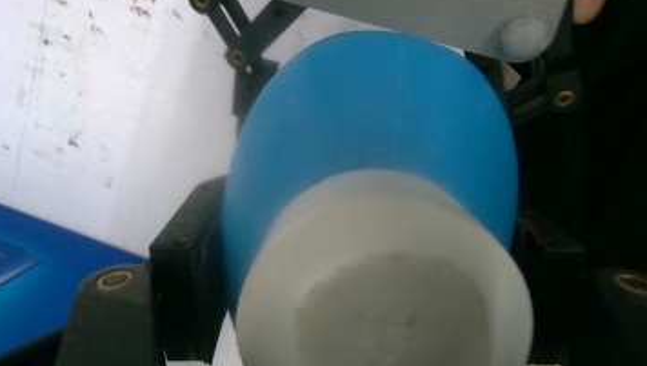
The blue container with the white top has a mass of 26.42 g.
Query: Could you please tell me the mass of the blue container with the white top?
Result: The blue container has a mass of 26.42 g.
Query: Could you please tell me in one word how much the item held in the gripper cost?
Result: Unknown
Query: The bottle at (x=368, y=130) is how far from the camera (millimetres)? Answer in JSON.
Result: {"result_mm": 71}
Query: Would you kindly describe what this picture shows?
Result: A blue bottle-like container with a white cap sits between the black jaws of a gripper, above a white surface with brownish specks and a blue object at the left.
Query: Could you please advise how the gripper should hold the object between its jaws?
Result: Grip its sides gently but firmly.
